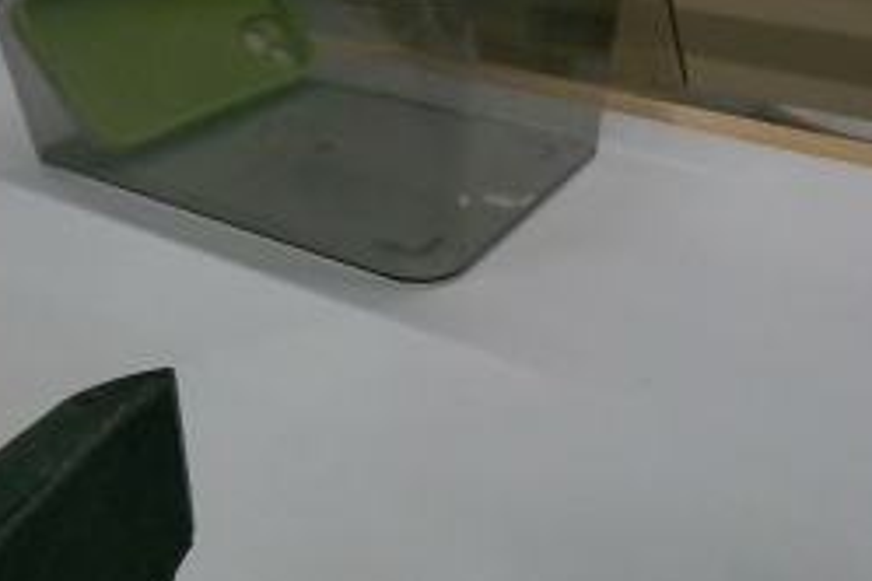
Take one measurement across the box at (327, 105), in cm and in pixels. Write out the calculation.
Physical size ≈ 25.1 cm
Endpoints: (22, 105), (600, 105)
Size in the image = 600 - 22 = 578 px
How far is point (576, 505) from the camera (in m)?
0.193
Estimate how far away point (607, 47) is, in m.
0.328
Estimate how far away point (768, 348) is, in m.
0.250
